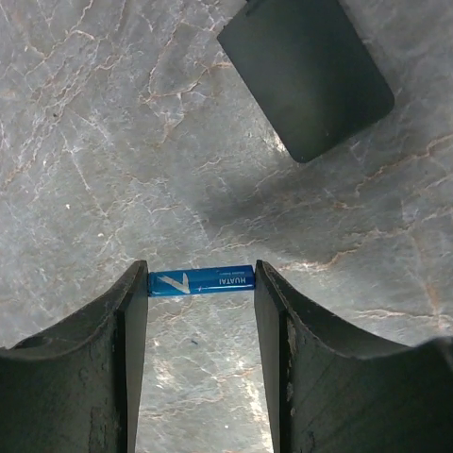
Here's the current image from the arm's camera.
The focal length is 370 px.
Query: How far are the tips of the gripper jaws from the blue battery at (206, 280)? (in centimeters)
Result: 0.4 cm
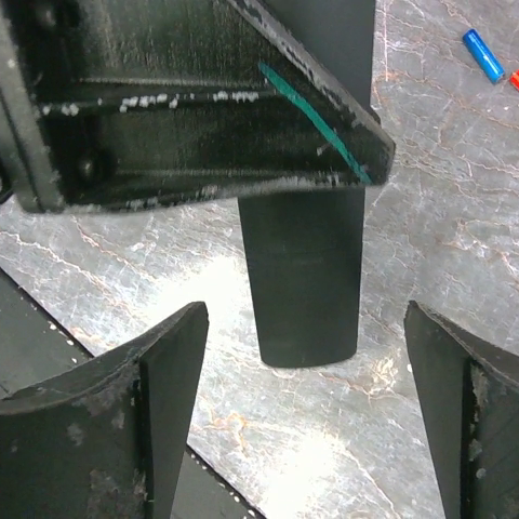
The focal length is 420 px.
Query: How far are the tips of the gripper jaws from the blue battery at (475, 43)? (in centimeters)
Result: 26.8 cm
